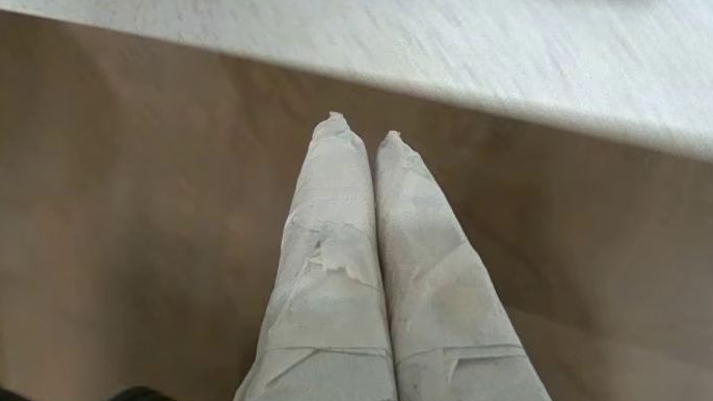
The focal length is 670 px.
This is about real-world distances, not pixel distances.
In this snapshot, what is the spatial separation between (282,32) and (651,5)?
0.137 metres

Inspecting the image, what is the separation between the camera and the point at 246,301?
49.12 inches

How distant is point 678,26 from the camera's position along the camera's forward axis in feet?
0.716

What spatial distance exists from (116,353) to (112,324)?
6.9 centimetres

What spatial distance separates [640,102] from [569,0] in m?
0.041

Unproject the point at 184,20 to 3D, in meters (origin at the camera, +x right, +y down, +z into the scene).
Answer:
(-0.078, -0.081, 0.299)

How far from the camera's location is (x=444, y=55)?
24.9 cm

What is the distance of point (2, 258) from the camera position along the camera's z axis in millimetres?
1571

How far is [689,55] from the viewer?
0.714 ft

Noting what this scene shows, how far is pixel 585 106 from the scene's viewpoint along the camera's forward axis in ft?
0.755

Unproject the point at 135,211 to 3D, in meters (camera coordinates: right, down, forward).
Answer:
(-0.448, 0.022, 1.332)

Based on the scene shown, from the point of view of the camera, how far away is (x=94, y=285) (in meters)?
1.435

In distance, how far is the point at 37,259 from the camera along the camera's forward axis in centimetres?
150.7

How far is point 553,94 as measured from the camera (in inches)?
9.22

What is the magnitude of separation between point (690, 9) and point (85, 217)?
137.6 cm

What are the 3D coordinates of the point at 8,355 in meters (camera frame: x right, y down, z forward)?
(-0.883, 0.394, 1.644)
